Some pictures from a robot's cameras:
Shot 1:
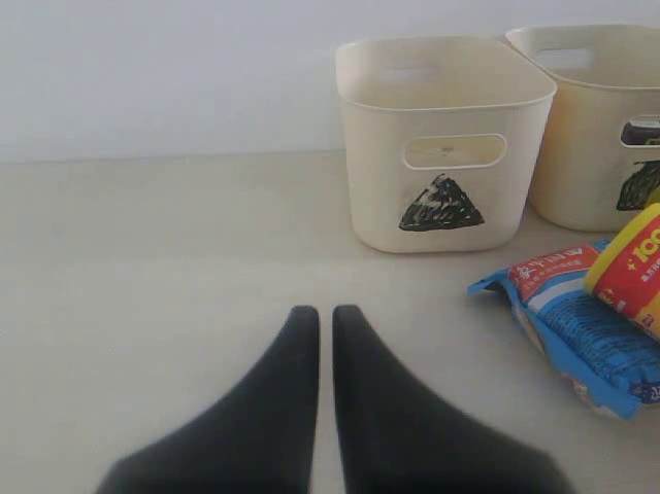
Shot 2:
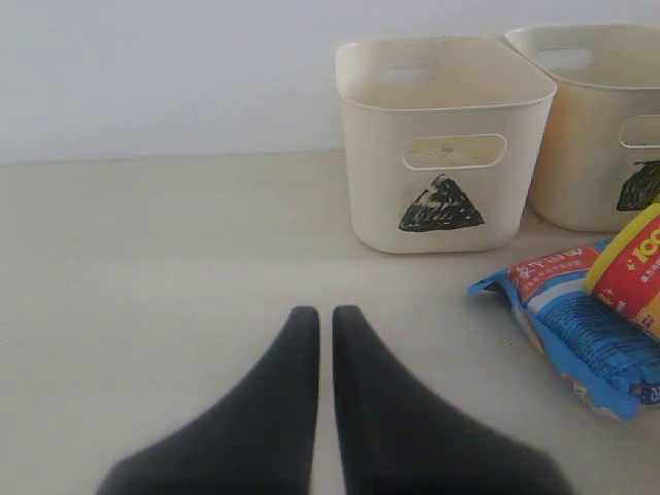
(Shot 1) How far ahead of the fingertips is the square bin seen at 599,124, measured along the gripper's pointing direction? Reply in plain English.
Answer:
Approx. 0.315 m.
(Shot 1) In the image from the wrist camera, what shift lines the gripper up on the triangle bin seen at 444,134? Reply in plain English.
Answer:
About 0.085 m to the right and 0.001 m up.
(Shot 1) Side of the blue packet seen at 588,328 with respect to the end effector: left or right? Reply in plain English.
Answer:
Hmm, right.
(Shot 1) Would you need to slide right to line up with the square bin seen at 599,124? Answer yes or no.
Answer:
yes
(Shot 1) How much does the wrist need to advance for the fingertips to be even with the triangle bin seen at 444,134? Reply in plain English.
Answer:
That'd be 0.281 m.
